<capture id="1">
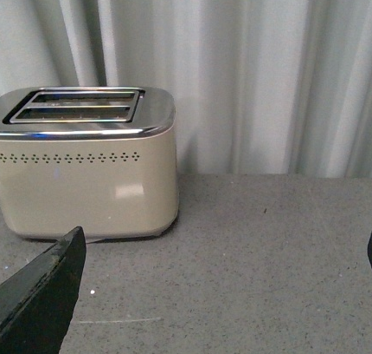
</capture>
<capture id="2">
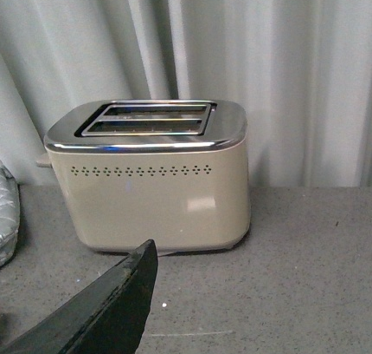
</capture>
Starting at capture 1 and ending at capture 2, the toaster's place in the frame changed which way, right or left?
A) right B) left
A
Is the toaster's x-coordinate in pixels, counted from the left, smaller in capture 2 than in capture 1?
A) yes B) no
B
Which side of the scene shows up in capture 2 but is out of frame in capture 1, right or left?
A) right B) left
B
